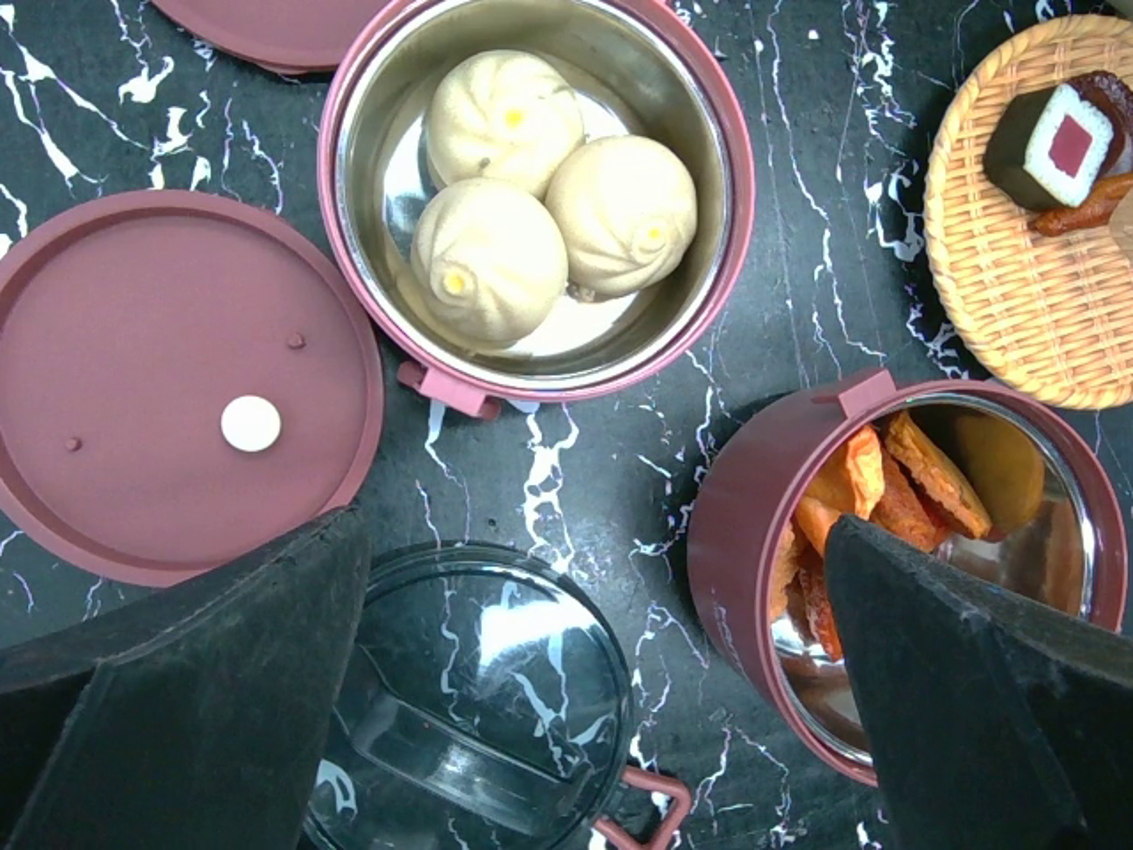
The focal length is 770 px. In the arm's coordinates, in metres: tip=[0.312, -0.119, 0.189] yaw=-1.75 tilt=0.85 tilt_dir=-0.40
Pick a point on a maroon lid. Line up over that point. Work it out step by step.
Maroon lid: at (292, 36)
Where the gripper would land: (497, 453)
Offset right in the image ≈ -0.077 m
Offset up in the image ≈ 0.159 m
Image right, in the arm's axes = (cos(yaw), sin(yaw)) = (cos(-1.75), sin(-1.75)) = (-0.178, -0.984)
Image up, in the arm's axes = (-sin(yaw), cos(yaw)) = (0.984, -0.178)
Move = offset right · image right + offset up · image up = -0.077 · (-0.178, -0.984) + 0.159 · (0.984, -0.178) = (0.170, 0.047) m
Goal = tip + move = (0.312, -0.119) + (0.170, 0.047) = (0.482, -0.072) m
Distance to move = √(0.170² + 0.047²) = 0.176 m
Lined up already (within 0.02 m)? 0.176 ≥ 0.02, so no
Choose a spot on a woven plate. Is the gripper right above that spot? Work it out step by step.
Woven plate: at (1075, 332)
Where the gripper would land: (497, 453)
Offset right in the image ≈ 0.273 m
Offset up in the image ≈ 0.054 m
Image right, in the arm's axes = (cos(yaw), sin(yaw)) = (cos(-1.75), sin(-1.75)) = (-0.178, -0.984)
Image up, in the arm's axes = (-sin(yaw), cos(yaw)) = (0.984, -0.178)
Move = offset right · image right + offset up · image up = 0.273 · (-0.178, -0.984) + 0.054 · (0.984, -0.178) = (0.005, -0.278) m
Goal = tip + move = (0.312, -0.119) + (0.005, -0.278) = (0.317, -0.397) m
Distance to move = √(0.005² + (-0.278)²) = 0.278 m
Lined up (within 0.02 m)? 0.278 ≥ 0.02, so no
